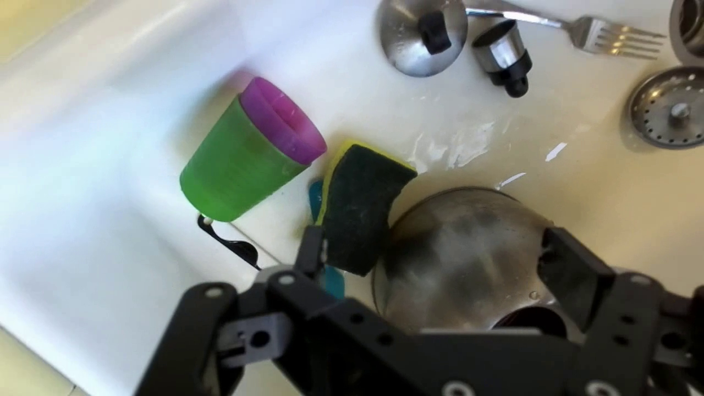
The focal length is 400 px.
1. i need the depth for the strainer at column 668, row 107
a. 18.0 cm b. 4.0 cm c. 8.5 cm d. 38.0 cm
d
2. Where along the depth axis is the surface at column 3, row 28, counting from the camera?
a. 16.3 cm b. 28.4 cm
b
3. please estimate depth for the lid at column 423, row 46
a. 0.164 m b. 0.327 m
b
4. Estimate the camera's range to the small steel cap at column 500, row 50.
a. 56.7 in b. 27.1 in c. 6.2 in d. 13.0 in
d
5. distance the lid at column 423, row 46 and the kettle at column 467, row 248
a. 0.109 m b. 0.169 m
b
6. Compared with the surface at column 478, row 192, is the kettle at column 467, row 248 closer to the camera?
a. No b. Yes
b
